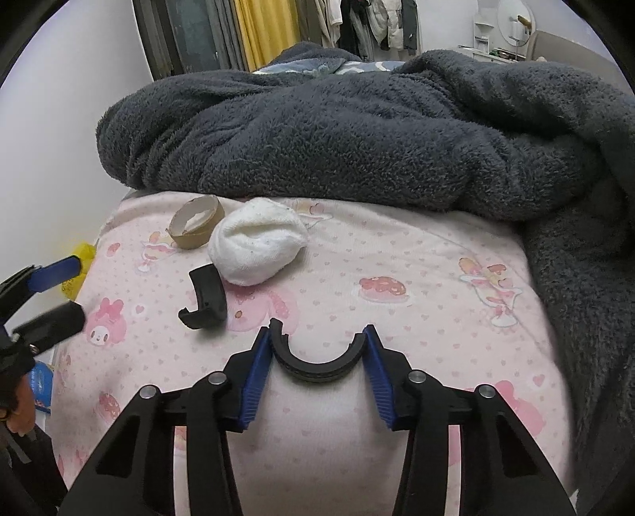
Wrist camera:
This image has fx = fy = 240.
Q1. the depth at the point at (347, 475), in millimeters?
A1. 80 millimeters

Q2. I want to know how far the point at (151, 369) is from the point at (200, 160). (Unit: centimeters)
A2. 20.4 centimeters

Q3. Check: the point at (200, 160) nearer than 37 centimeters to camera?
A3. Yes

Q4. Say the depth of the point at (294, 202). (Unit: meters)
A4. 0.208 meters

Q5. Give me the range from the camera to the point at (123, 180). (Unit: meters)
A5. 0.253 meters

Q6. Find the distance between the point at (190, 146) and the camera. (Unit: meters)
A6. 0.219 meters

